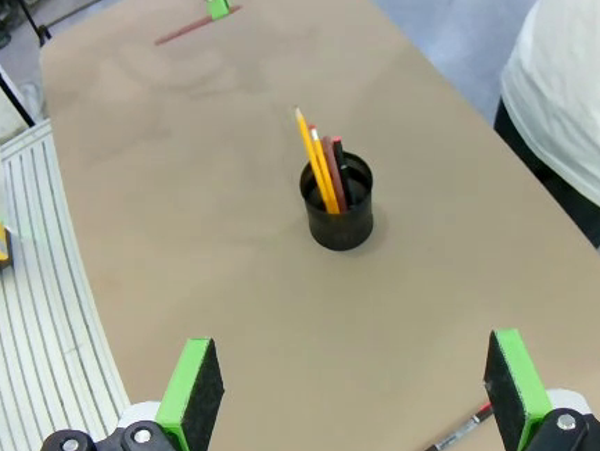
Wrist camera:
Please compare the point at (x=47, y=380) and the point at (x=322, y=283) and say which is nearer to the camera.
the point at (x=322, y=283)
the point at (x=345, y=443) vs the point at (x=499, y=203), which is further away
the point at (x=499, y=203)
Distance of the point at (x=315, y=344) from the lens?
575mm
Is the point at (x=233, y=267) more remote from the camera than the point at (x=463, y=54)?
nope
Estimate how far the point at (x=499, y=203) lies from the point at (x=233, y=267) in the physical scene.
353mm
Compute the norm of the vector from the point at (x=47, y=380) to the point at (x=463, y=54).
1930mm
